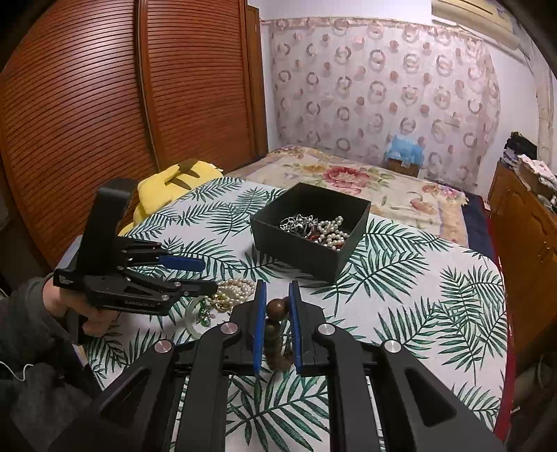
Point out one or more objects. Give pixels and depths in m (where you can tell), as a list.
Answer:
- bed (348, 181): 1.131 m
- yellow plush (173, 187): 0.703 m
- brown wooden bead bracelet (275, 309)

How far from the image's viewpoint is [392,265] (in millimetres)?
270

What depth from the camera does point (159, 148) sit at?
0.827 metres

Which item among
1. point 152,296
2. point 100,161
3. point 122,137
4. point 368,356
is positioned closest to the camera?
point 368,356

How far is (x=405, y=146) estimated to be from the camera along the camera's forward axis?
1.598 metres

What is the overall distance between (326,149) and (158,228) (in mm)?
2075

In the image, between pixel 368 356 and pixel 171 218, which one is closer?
pixel 368 356

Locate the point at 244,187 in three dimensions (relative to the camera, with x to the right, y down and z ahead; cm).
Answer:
(-7.7, -10.8, 48.2)

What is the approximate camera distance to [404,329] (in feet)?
0.638

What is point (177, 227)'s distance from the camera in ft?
1.258

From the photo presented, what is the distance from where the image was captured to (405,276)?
0.252 meters

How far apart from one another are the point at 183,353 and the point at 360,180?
4.015 feet

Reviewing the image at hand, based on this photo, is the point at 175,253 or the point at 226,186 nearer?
the point at 175,253

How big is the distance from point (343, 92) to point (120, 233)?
81.67 inches

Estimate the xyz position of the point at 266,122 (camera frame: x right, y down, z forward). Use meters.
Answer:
(-0.131, -1.275, 2.197)

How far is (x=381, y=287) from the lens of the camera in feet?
0.801

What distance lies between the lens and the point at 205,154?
1.087 m

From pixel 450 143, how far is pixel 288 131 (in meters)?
1.729
